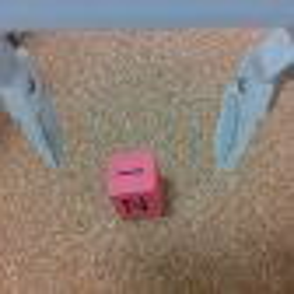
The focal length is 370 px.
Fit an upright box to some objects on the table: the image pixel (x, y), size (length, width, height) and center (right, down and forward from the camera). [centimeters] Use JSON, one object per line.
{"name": "pink cube", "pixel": [134, 180], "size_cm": [3.6, 3.6, 3.6], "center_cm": [-0.6, 2.9, 27.4]}

